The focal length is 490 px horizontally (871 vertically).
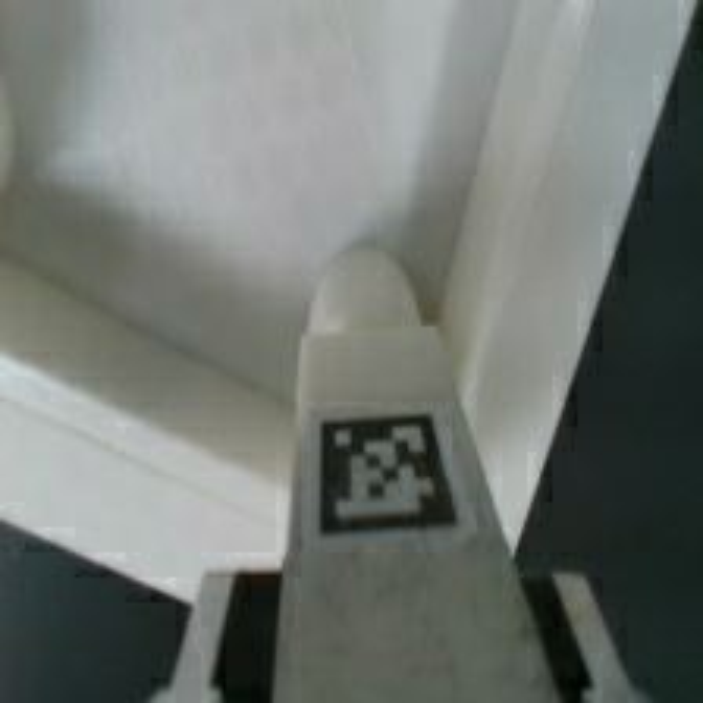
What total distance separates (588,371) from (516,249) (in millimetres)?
55

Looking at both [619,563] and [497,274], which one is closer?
[497,274]

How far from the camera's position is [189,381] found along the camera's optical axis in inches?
5.48

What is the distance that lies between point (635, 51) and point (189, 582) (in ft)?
0.422

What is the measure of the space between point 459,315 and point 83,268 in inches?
4.09

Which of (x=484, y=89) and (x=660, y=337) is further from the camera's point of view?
(x=660, y=337)

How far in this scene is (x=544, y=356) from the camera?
12.1 centimetres

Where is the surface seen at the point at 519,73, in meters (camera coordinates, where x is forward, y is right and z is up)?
(0.118, 0.039, 0.036)

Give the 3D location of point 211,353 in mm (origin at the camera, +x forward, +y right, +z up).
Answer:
(146, -43, -1)

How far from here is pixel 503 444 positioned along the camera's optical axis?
0.127 m

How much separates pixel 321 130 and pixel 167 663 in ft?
0.385

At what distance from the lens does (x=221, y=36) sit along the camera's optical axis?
0.414 feet

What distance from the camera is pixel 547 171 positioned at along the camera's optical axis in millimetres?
111

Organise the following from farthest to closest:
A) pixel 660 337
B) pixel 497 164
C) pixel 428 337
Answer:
pixel 660 337, pixel 497 164, pixel 428 337

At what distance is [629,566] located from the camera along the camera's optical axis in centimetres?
17.2

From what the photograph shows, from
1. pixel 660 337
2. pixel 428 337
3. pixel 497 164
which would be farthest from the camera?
pixel 660 337

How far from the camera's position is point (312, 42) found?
0.127m

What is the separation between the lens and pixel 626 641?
0.589 feet

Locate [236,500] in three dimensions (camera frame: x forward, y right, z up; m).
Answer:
(0.129, -0.031, -0.023)

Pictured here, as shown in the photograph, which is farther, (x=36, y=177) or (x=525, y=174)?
(x=36, y=177)

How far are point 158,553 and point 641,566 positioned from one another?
15.7 cm

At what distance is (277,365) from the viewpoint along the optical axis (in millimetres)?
148

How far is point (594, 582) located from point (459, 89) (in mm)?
109
